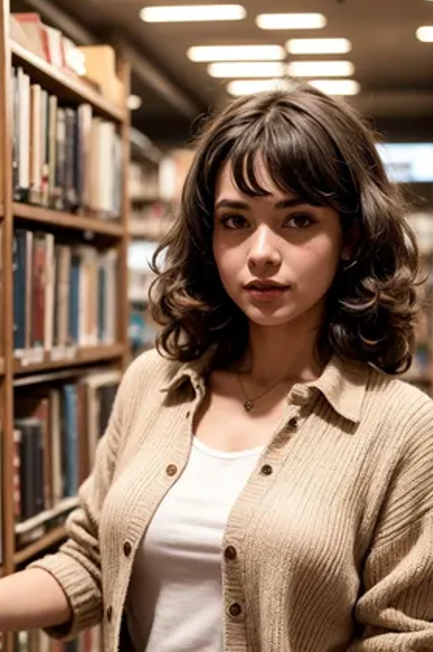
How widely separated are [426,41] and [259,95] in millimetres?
4366

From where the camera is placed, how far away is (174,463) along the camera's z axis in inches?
57.0

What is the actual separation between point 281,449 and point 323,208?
1.04 ft

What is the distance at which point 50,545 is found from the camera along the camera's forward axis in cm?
276

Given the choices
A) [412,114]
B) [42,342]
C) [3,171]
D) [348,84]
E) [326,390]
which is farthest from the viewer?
[412,114]

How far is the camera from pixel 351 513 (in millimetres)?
1361

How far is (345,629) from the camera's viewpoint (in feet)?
4.64

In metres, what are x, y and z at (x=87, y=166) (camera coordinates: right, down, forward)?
(-0.37, -0.46, 3.18)

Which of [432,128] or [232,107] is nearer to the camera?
[232,107]

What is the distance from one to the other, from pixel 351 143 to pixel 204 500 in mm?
508

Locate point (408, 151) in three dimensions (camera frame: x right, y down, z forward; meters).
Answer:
(1.47, -1.33, 8.50)

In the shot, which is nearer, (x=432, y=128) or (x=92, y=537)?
(x=92, y=537)

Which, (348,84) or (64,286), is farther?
(348,84)

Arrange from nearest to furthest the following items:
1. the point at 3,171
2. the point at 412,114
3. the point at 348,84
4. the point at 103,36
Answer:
the point at 3,171
the point at 103,36
the point at 348,84
the point at 412,114

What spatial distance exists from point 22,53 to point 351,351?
1277mm

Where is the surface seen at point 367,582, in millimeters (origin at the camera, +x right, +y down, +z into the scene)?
(191, 326, 1391)

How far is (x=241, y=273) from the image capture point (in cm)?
145

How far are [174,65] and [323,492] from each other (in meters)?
5.25

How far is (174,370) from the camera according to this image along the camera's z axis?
5.27ft

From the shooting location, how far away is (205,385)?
157 cm

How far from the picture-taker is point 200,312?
5.22 ft

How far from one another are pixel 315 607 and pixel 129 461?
34 cm

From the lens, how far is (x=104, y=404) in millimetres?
3289
